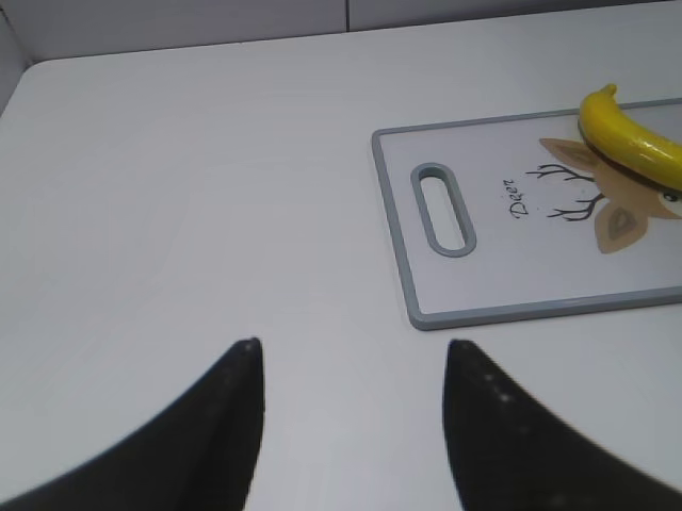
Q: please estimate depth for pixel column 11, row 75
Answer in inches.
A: approximately 23.5 inches
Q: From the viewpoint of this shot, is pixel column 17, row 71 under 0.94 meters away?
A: yes
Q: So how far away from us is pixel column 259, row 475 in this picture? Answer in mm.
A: approximately 324 millimeters
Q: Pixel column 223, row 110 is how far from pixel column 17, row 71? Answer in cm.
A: approximately 26.0 centimeters
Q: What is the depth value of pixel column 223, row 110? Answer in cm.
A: approximately 56.3 centimeters
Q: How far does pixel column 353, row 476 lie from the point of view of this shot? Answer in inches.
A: approximately 12.6 inches
